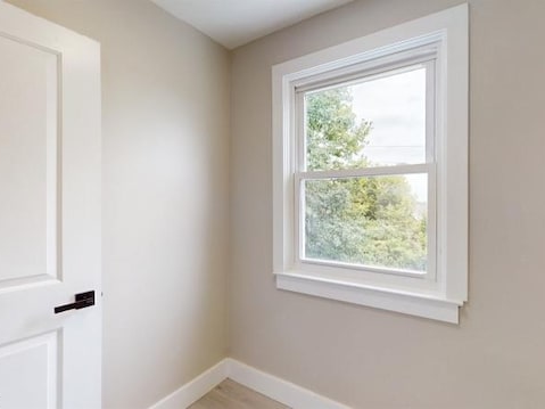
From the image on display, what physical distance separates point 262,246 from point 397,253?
0.88 m

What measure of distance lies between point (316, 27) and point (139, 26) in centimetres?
97

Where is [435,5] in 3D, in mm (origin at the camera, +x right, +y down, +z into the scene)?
(766, -932, 1343)

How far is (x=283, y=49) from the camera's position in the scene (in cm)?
191

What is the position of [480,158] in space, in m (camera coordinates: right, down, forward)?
(0.92, -0.20, 1.24)

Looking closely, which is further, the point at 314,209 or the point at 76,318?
the point at 314,209

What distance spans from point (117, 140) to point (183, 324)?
1137 millimetres

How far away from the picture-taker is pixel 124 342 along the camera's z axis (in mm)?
1639

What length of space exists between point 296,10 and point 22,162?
1502 mm

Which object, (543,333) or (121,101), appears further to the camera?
(121,101)

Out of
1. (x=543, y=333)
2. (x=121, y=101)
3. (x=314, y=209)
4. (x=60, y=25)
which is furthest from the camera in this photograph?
(x=314, y=209)

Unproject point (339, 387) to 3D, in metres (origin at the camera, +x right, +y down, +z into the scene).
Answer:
(0.39, 1.04, 1.68)

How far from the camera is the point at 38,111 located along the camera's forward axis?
3.93 feet

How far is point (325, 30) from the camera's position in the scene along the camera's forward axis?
1713mm

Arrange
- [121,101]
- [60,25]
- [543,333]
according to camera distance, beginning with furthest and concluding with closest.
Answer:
[121,101] → [60,25] → [543,333]

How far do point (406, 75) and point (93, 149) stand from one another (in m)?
1.53

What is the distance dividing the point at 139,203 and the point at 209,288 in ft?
2.53

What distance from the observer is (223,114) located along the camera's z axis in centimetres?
217

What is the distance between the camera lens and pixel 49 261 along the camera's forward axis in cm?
123

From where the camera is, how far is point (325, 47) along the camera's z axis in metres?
1.71

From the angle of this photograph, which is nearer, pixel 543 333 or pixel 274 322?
pixel 543 333

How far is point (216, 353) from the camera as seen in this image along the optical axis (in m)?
2.15

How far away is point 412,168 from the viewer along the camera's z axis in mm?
1484
